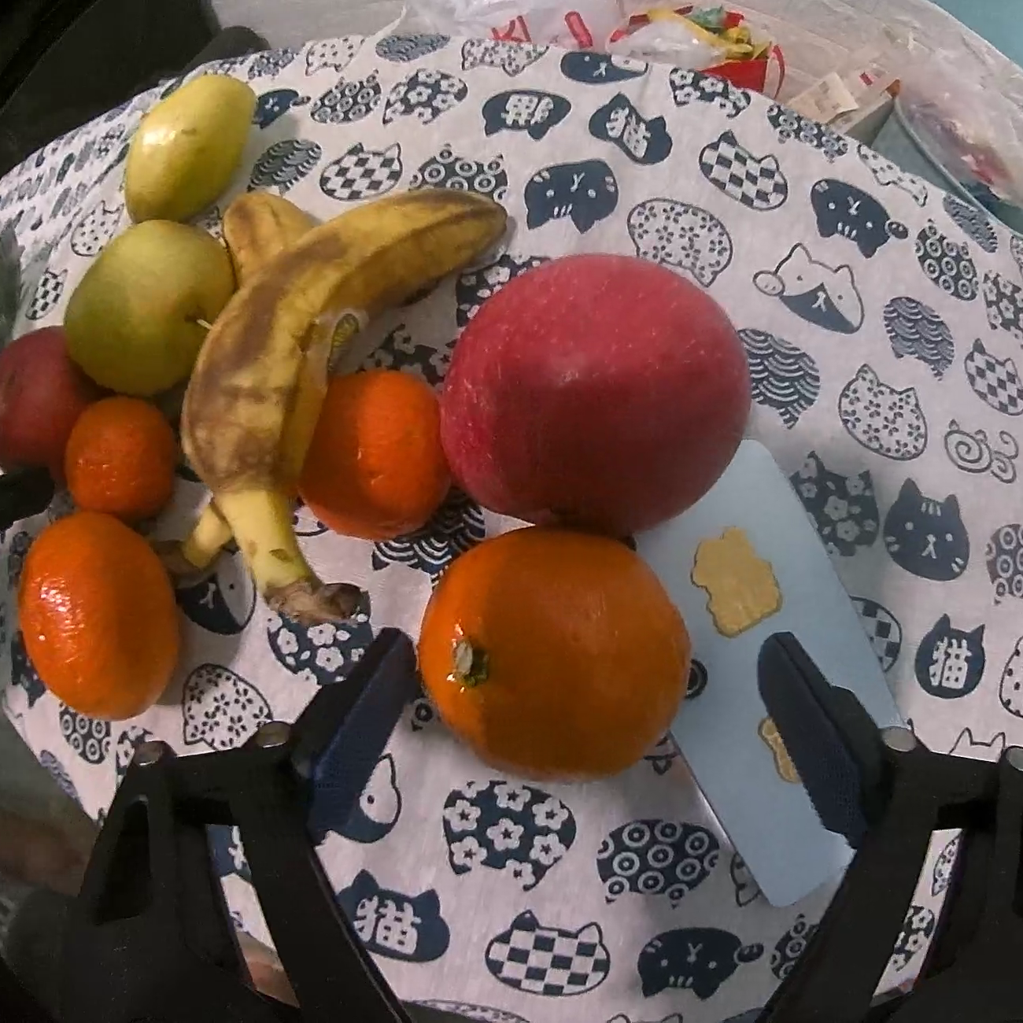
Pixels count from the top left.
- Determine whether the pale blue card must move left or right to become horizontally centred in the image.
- left
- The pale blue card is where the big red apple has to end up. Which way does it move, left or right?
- right
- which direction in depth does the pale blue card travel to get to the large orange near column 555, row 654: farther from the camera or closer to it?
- closer
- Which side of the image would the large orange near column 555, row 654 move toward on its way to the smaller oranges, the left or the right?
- left
